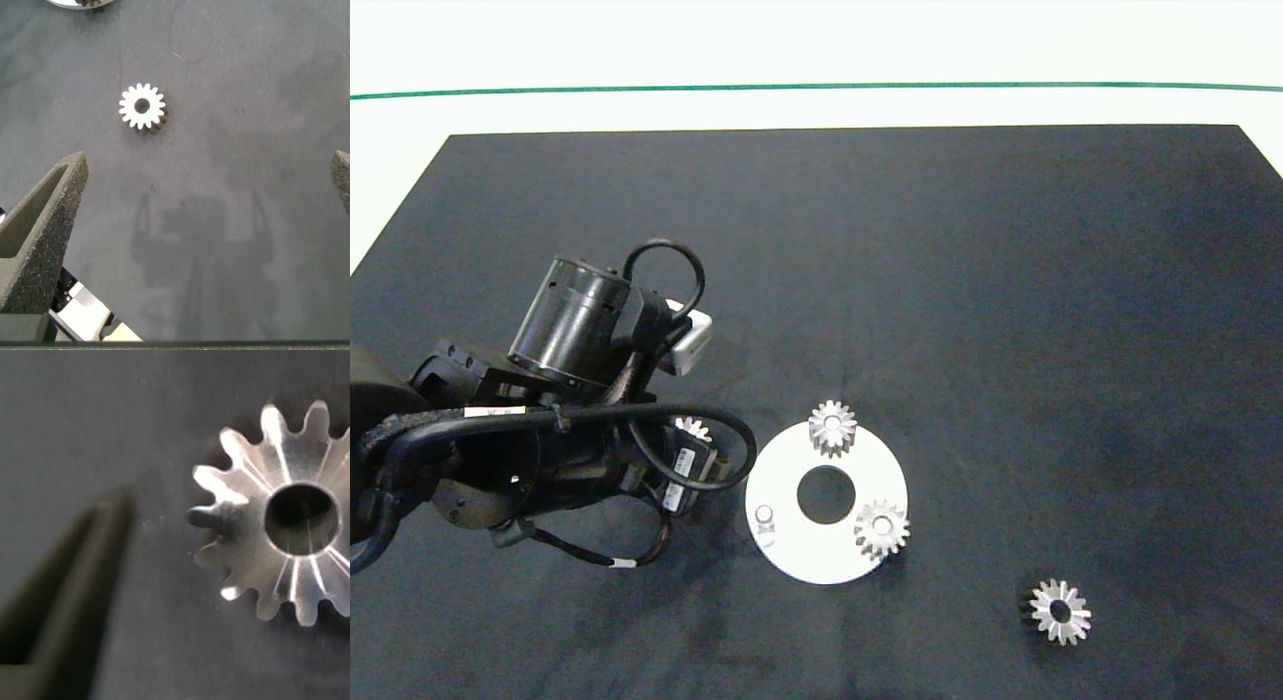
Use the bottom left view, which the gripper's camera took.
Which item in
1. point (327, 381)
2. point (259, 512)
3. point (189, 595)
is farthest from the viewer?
point (189, 595)

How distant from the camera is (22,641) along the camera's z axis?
3.53 inches

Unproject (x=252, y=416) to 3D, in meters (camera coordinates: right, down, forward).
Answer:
(0.020, -0.028, 0.140)

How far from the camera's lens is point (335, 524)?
0.111 metres

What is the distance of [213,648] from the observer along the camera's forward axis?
0.532 ft

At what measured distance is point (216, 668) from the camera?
164 millimetres

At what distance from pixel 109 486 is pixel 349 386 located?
0.224ft

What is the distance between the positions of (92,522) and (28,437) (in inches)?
2.02

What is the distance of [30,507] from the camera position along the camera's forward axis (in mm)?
159

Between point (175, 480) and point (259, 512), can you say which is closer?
point (259, 512)

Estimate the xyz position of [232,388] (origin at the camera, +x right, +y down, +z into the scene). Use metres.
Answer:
(0.015, -0.035, 0.139)

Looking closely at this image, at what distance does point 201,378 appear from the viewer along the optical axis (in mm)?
140

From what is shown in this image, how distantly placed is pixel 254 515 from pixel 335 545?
0.059ft

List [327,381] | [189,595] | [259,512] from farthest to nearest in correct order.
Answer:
[189,595] → [327,381] → [259,512]

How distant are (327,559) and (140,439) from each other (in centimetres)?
6.2

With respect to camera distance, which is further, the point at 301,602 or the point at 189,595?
the point at 189,595

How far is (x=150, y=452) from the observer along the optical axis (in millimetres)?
148

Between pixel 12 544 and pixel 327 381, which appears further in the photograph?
pixel 12 544

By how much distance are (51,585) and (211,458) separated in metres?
0.062

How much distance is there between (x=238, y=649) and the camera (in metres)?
0.161

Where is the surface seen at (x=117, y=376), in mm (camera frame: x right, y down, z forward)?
(-14, -38, 144)

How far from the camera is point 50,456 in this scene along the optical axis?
6.05 inches

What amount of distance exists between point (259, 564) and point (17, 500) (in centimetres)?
7.5
